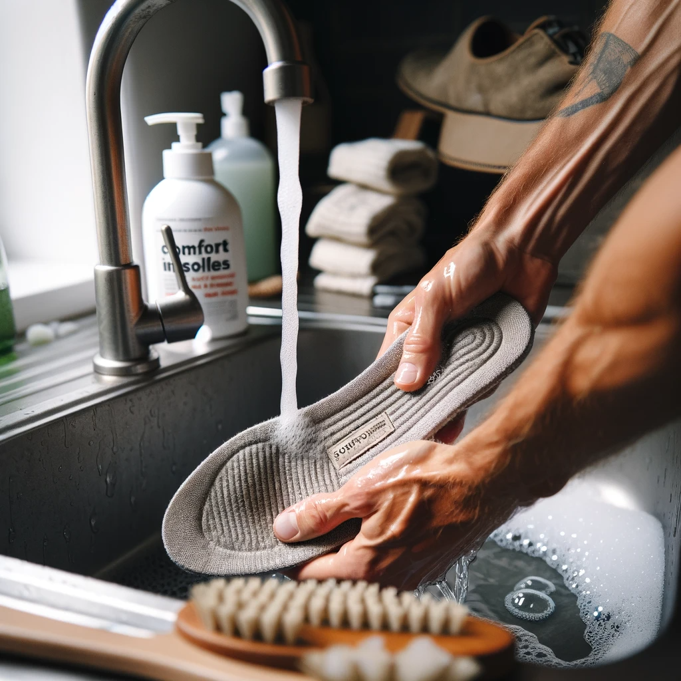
Give me the range from the camera to the light blue bottle seen at (x=247, y=185).
(A) 102.3 cm
(B) 50.9 cm

(A) 102.3 cm

What's the distance from my viewpoint to the white towel seen at (x=366, y=217)?
(A) 194.1 cm
(B) 98.6 cm
(C) 382.2 cm

(B) 98.6 cm

Which one is more distant from the lens: the white pump dispenser seen at (x=197, y=231) or the suede shoe seen at (x=493, y=88)?
(A) the suede shoe
(B) the white pump dispenser

(A) the suede shoe

Checking: how far is the scrub brush seen at (x=317, y=609) from my camera right now?
(A) 35.4 cm
(B) 53.4 cm
(C) 15.5 cm
(D) 23.5 cm

(B) 53.4 cm

Is it the case that the ribbed fabric insole seen at (x=304, y=459) lies farther from the camera than the surface at (x=389, y=57)?
(A) No
(B) Yes

(A) No

Tell me the distance from the camera to the surface at (x=92, y=472).
(A) 77.3 cm
(B) 168.8 cm

(A) 77.3 cm

Calculate the distance from the suede shoe seen at (x=493, y=88) to the white pump dispenser seen at (x=197, y=231).
(A) 57.6 cm
(B) 32.8 cm
(C) 18.7 cm
(D) 10.7 cm

(B) 32.8 cm

Which one is more in the foreground, the surface at (x=456, y=106) or the surface at (x=211, y=232)?
(A) the surface at (x=456, y=106)
(B) the surface at (x=211, y=232)

(B) the surface at (x=211, y=232)

